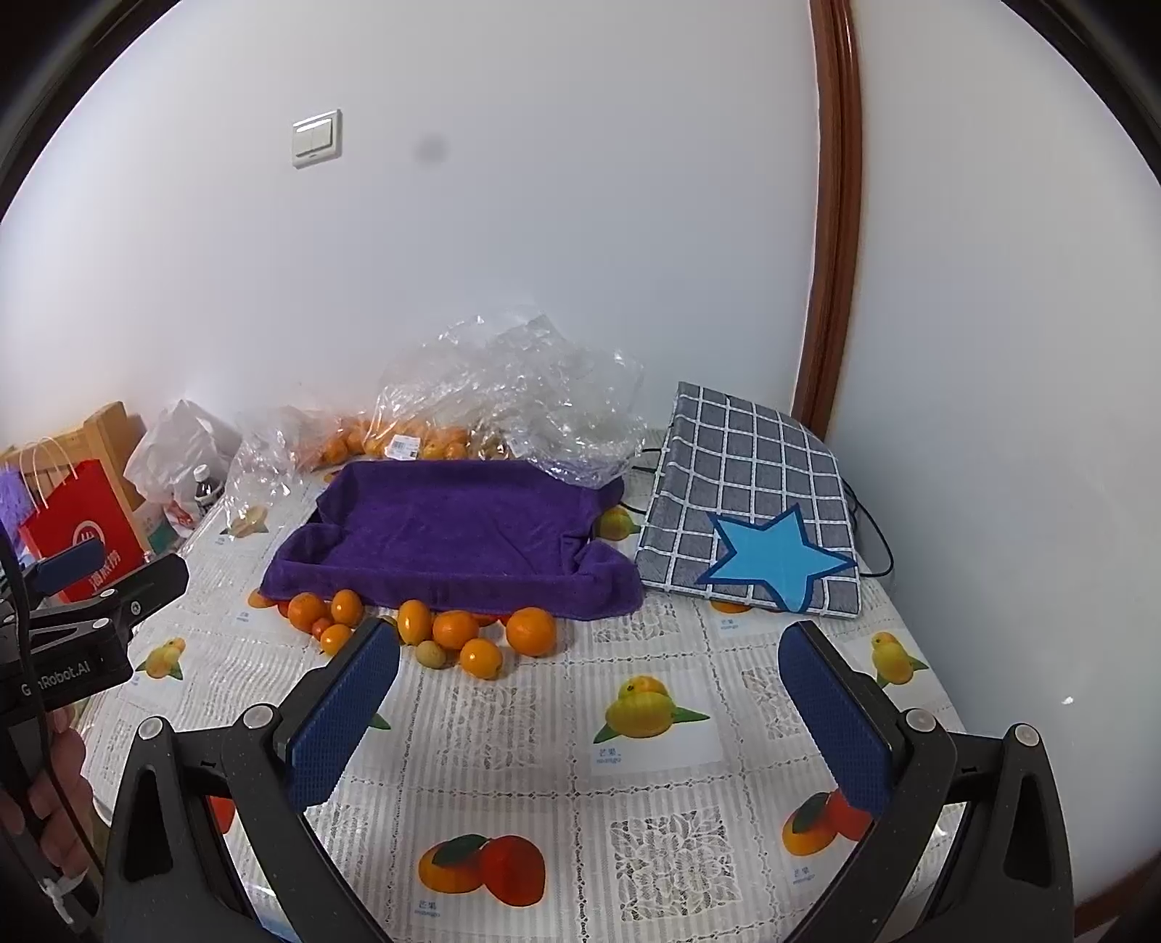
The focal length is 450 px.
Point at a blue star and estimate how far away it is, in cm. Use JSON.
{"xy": [771, 555], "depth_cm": 43.5}
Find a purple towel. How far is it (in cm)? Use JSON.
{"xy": [493, 538], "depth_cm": 48.2}
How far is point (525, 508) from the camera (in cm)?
52.9
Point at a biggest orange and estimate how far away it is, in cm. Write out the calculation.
Position in the image: (530, 629)
Edges: (506, 632), (556, 632)
Size in the image = 556 - 506 = 50 px
Actual size ≈ 4.1 cm
Distance = focal length × actual size / size in the image = 450 × 4.1 / 50 = 36.9 cm
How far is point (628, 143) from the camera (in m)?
0.50
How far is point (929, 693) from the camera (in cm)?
29.9
